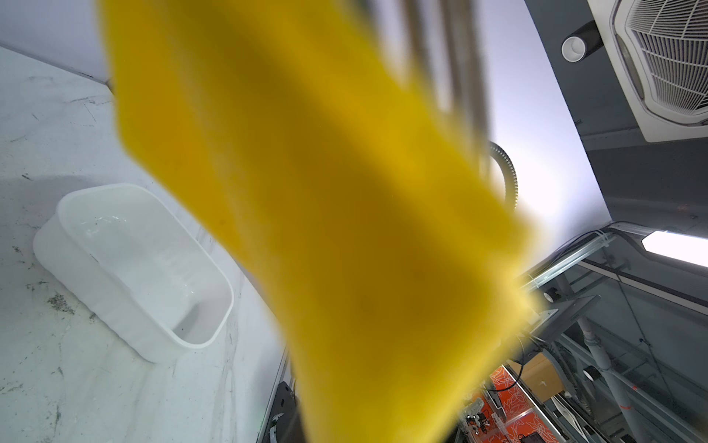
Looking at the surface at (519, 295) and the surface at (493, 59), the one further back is the surface at (493, 59).
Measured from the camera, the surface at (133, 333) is 31.0 cm away.
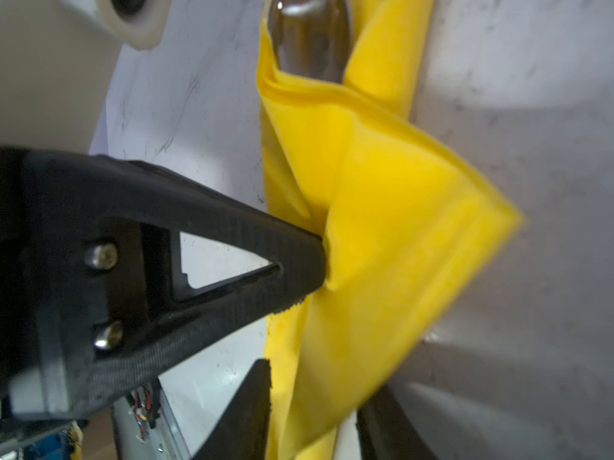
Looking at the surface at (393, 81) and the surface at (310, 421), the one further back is the surface at (310, 421).
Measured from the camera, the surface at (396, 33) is 6.3 cm away.
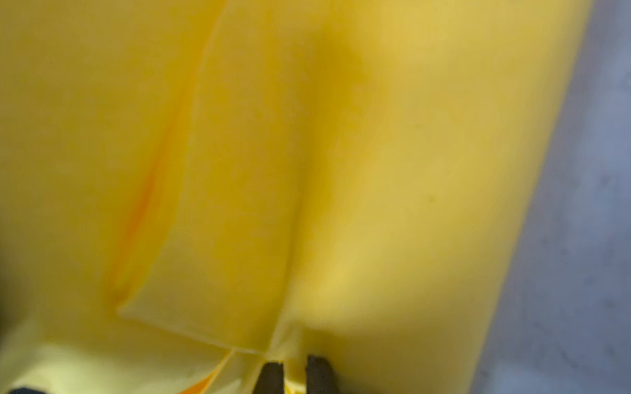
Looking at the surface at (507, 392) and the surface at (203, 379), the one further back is the surface at (203, 379).
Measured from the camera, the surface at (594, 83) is 5.6 cm away.
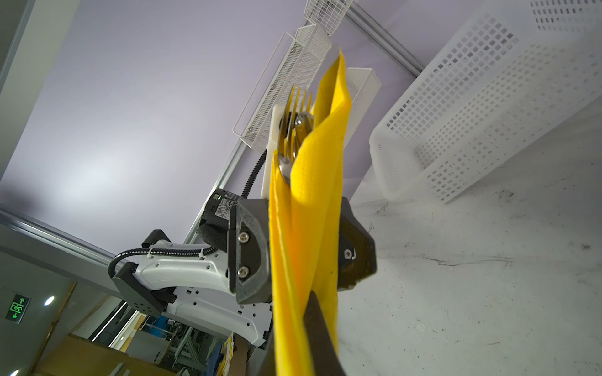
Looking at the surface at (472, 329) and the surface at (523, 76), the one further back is the surface at (523, 76).
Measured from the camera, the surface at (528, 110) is 25.7 cm away.
